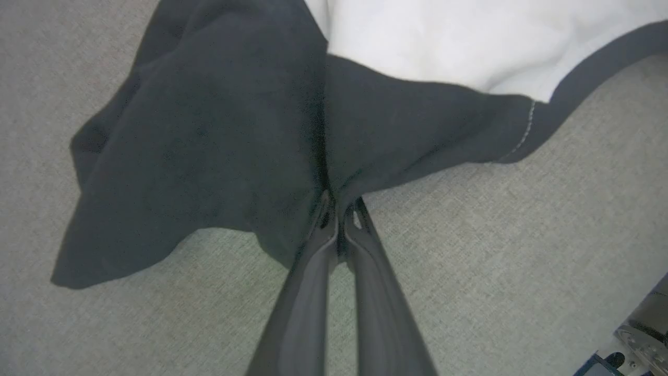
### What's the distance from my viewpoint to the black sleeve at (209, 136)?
Its depth is about 0.133 m.

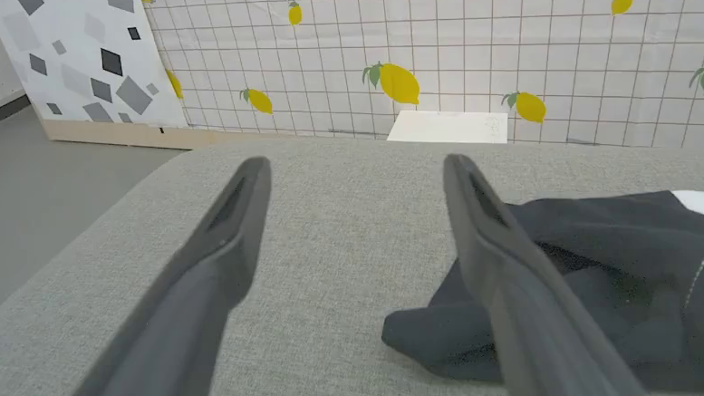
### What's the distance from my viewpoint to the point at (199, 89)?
Its depth is about 1.110 m.

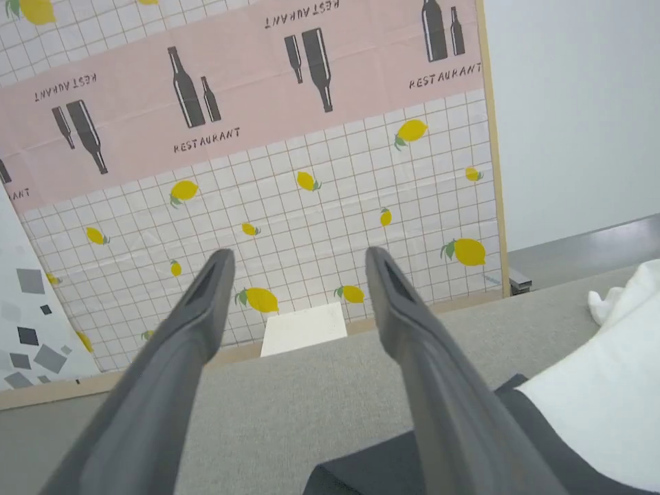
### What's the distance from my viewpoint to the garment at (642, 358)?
Its depth is about 0.318 m.

